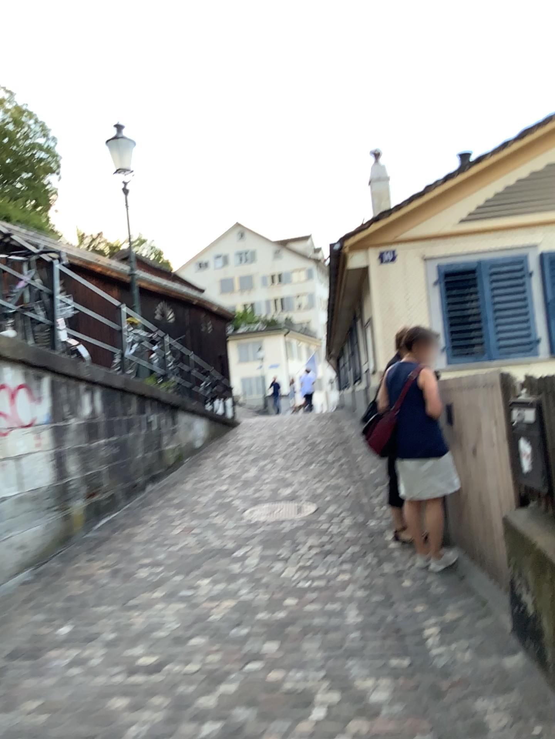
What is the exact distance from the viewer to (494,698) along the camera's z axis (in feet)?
7.97

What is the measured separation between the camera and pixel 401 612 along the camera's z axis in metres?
3.35

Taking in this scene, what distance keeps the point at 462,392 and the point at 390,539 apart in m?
1.46

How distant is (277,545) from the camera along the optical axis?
4.70 meters

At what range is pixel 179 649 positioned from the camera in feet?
10.1

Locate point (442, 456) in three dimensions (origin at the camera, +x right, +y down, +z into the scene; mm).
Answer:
(1095, 625, 4047)

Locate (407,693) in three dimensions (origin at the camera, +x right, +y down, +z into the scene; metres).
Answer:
(0.55, 1.38, 2.56)

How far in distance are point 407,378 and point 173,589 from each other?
2047 millimetres

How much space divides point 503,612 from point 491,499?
0.57 meters

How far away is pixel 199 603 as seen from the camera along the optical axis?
12.1 ft

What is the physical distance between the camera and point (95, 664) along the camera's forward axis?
2.98 metres

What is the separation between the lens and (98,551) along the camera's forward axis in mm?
4926

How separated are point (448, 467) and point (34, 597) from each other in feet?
9.21

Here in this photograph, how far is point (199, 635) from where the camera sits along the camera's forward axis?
3240mm

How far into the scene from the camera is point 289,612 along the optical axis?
347 centimetres

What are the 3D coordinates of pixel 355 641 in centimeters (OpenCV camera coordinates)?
(40, 140, 307)
